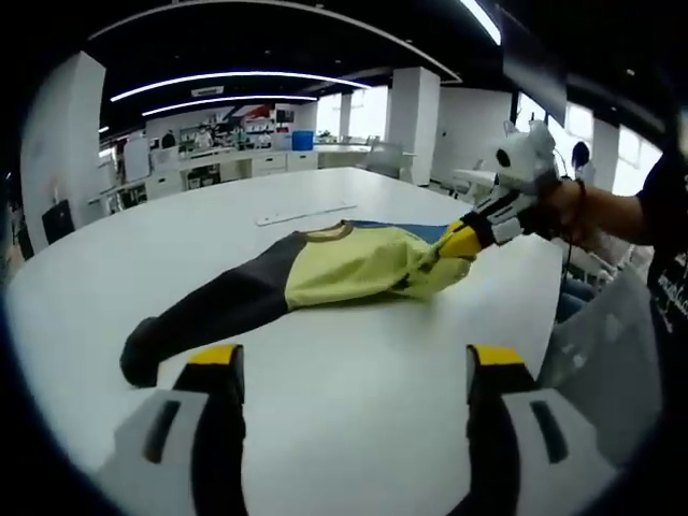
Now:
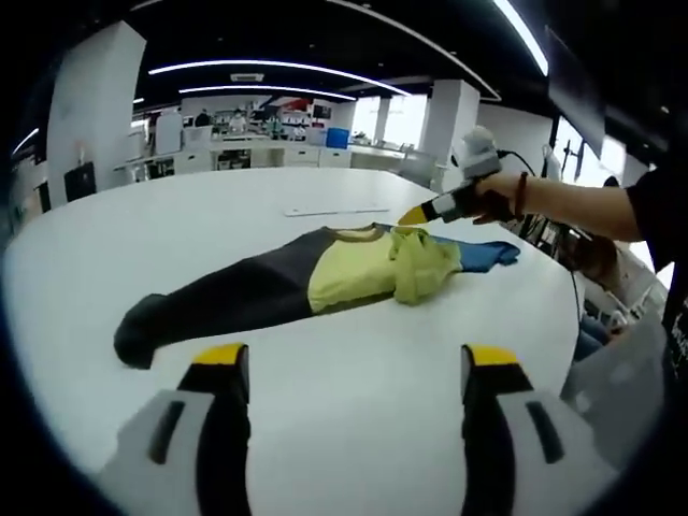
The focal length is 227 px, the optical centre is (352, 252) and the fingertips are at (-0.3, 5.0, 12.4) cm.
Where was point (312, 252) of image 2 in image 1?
[286, 256]
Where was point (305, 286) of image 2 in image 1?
[284, 290]
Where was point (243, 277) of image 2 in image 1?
[227, 288]
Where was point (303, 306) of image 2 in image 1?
[285, 308]
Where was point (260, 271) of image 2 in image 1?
[242, 280]
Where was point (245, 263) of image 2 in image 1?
[227, 275]
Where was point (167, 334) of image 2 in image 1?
[166, 350]
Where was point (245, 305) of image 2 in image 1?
[233, 314]
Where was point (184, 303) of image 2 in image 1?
[177, 320]
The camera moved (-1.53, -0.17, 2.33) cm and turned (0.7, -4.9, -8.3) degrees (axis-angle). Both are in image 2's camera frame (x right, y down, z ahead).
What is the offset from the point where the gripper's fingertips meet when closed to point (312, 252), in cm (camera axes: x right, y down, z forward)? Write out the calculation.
In image 1: (286, 256)
Lens distortion: small
With the camera's turn undone = (286, 256) rotated by (-0.7, 4.9, 8.3) degrees = (306, 251)
Shift in x = 306 − 312 = -6 px, too small to triangulate
Depth by eye ≈ 36.2 cm
Right of the camera ≈ -6.5 cm
Down from the camera ≈ -0.1 cm
Offset = (right, down, depth) − fingertips = (-6.5, -0.1, 36.2) − (-0.3, 5.0, 12.4) = (-6.2, -5.1, 23.8) cm
Between the fingers? no
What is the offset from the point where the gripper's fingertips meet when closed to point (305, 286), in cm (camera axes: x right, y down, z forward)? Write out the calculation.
In image 1: (284, 290)
Lens distortion: small
With the camera's turn undone = (284, 290) rotated by (-0.7, 4.9, 8.3) degrees = (300, 283)
Shift in x = 300 − 305 = -5 px, too small to triangulate
Depth by eye ≈ 28.3 cm
Right of the camera ≈ -6.0 cm
Down from the camera ≈ 4.3 cm
Offset = (right, down, depth) − fingertips = (-6.0, 4.3, 28.3) − (-0.3, 5.0, 12.4) = (-5.7, -0.7, 15.9) cm
Between the fingers? no
